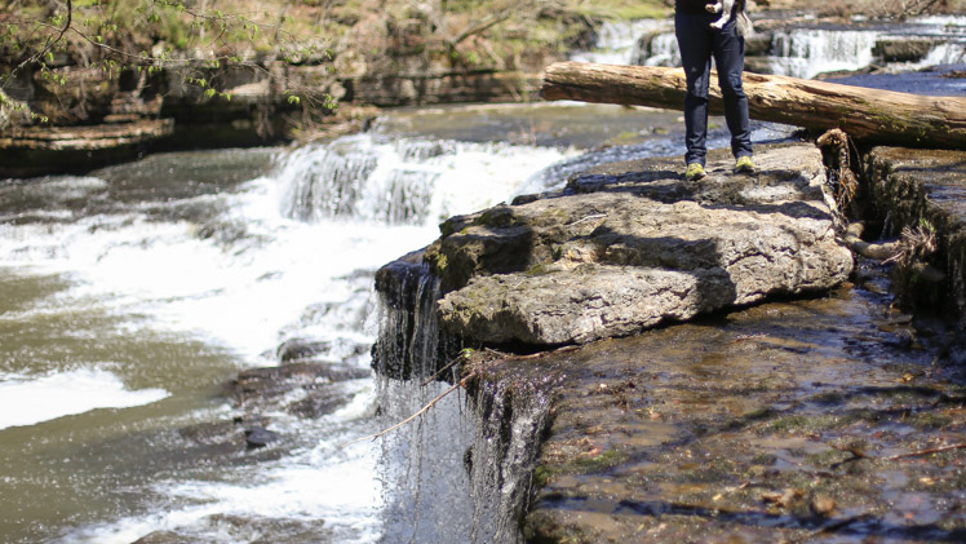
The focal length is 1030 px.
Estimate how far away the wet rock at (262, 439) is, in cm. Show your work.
Edge pixels: (244, 440), (278, 434)
Real size ≈ 27.4 cm
Apparent size = √((278 - 244)² + (440 - 434)²) = 35 px
Distance = focal length × real size / apparent size = 1030 × 27.4 / 35 = 806.3 cm
